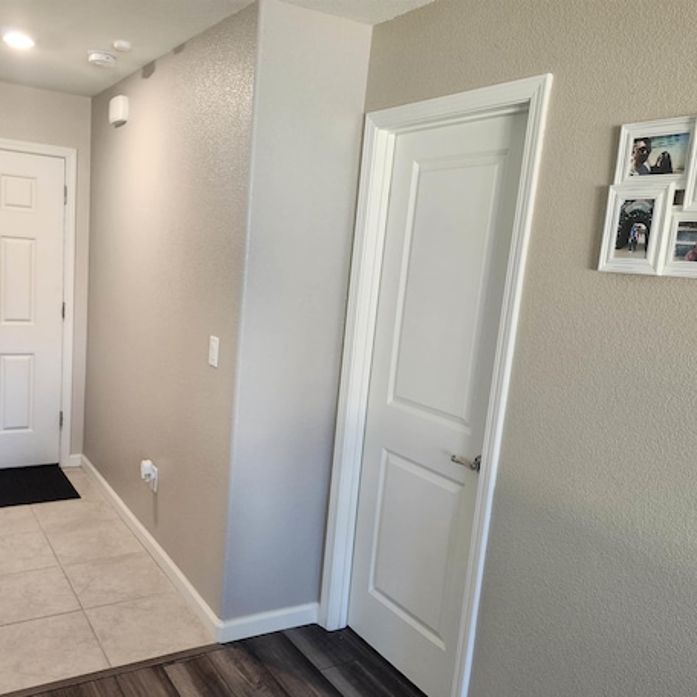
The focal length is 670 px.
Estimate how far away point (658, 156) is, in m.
1.51
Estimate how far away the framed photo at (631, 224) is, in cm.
155.1
